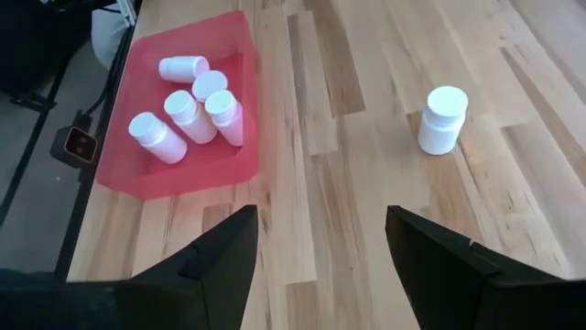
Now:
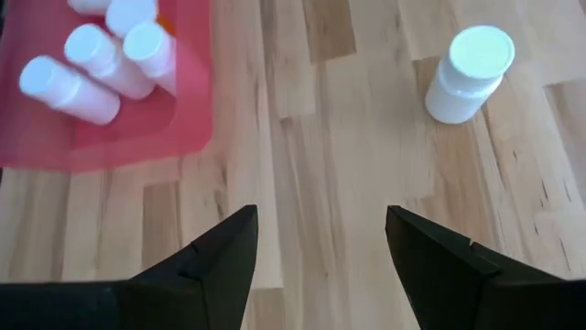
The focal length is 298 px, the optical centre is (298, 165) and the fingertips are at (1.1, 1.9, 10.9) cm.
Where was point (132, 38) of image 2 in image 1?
[212, 98]
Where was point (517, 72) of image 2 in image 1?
[480, 120]
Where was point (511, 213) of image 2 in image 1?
[488, 215]
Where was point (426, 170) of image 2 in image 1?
[422, 188]
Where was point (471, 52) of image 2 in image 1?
[440, 101]
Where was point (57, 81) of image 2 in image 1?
[155, 127]
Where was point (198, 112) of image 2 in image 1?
[252, 149]
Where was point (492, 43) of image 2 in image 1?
[453, 95]
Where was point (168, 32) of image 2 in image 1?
[234, 96]
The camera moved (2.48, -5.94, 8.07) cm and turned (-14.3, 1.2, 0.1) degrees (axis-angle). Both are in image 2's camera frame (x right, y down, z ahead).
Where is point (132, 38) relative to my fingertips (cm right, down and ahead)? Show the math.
In image 1: (212, 98)
Lens distortion: small
With the camera's turn undone = (212, 98) rotated by (14.3, -1.2, -0.1) degrees = (196, 13)
Parallax in x = 196 - 132 = 64 px
Pixels from centre = 196 - 298 = -102 px
Depth = (focal length × move right - pixels from centre × move ahead) / parallax = (298 × 2.48 - (-102) × 8.07) / 64 = (739.04 - (-823.14)) / 64 = 1562.18 / 64 = 24.4 cm
Right of the camera ≈ -13.8 cm
Down from the camera ≈ -10.5 cm
From the fingertips = (right, down, depth) - fingertips = (-13.8, -10.5, 24.4) - (1.1, 1.9, 10.9) = (-14.9, -12.4, 13.5) cm
Is that point where the fingertips would close? no
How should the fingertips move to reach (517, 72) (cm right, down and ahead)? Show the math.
In image 1: (480, 120)
Lens distortion: small
With the camera's turn undone = (480, 120) rotated by (14.3, -1.2, -0.1) degrees = (484, 40)
Parallax in x = 484 - 517 = -33 px
Pixels from centre = 484 - 298 = 186 px
Depth = (focal length × move right - pixels from centre × move ahead) / parallax = (298 × 2.48 - 186 × 8.07) / (-33) = (739.04 - 1501.02) / (-33) = -761.98 / (-33) = 23.1 cm
Right of the camera ≈ 17.2 cm
Down from the camera ≈ -7.2 cm
From the fingertips = (right, down, depth) - fingertips = (17.2, -7.2, 23.1) - (1.1, 1.9, 10.9) = (16.1, -9.1, 12.2) cm
Is that point where the fingertips would close? no
